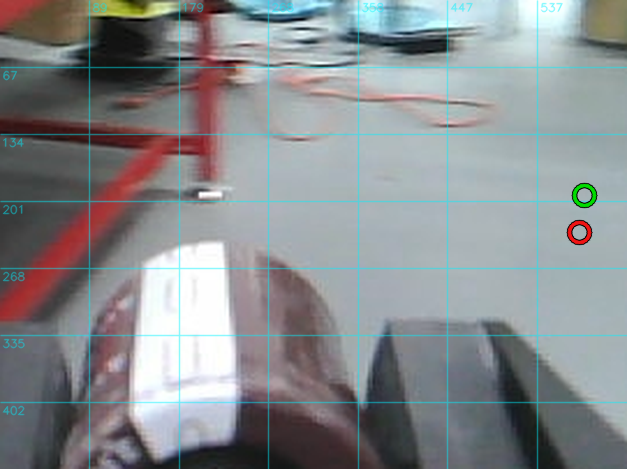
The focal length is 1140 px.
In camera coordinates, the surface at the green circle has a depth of 2.5 m.
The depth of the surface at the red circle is 2.4 m.
